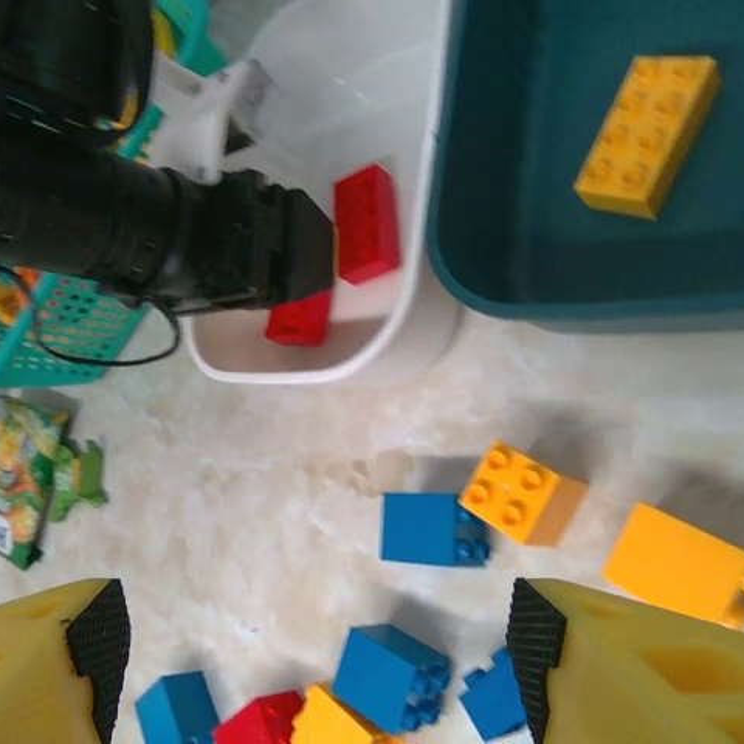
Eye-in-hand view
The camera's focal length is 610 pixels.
Prompt: Which lies at a greater distance from the gripper's fingertips, the blue lego at pixel column 394, row 678 or the small orange-yellow plastic brick at pixel column 662, row 104?
Response: The small orange-yellow plastic brick.

Prompt: Look at the blue brick at pixel column 428, row 527: is the small orange-yellow plastic brick at pixel column 662, row 104 to its left or its right in the photo?
Response: Right.

Prompt: is the blue lego at pixel column 394, row 678 down or up from the blue brick at pixel column 428, row 527 in the frame
Response: Down.

